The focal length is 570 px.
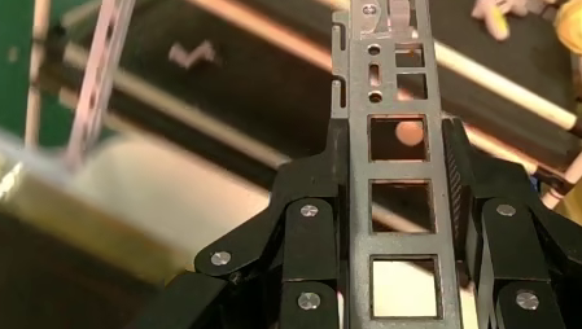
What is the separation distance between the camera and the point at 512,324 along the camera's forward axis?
8.7 centimetres

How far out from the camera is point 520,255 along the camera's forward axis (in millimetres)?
101

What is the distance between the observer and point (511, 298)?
0.302 ft

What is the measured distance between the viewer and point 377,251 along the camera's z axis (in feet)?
0.458
